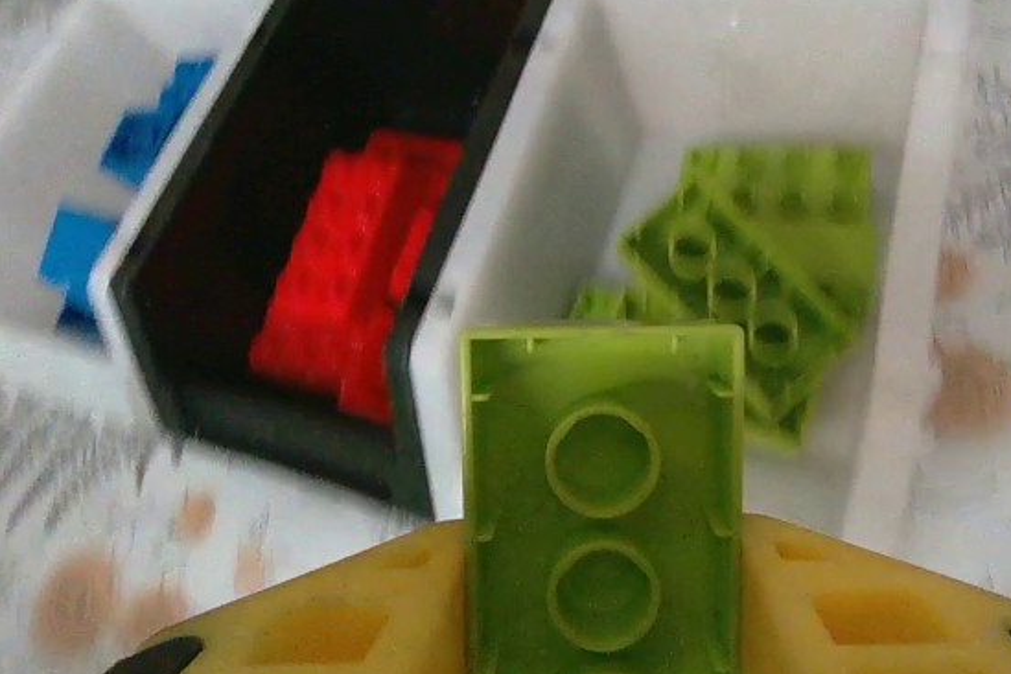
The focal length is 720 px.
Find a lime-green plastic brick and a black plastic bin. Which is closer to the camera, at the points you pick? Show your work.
Lime-green plastic brick: at (601, 429), depth ~ 8.2 cm
Black plastic bin: at (356, 54), depth ~ 30.1 cm
Comparison: 8.2 < 30.1
Closer: lime-green plastic brick
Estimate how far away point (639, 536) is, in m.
0.082
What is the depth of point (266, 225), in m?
0.275
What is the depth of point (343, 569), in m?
0.076
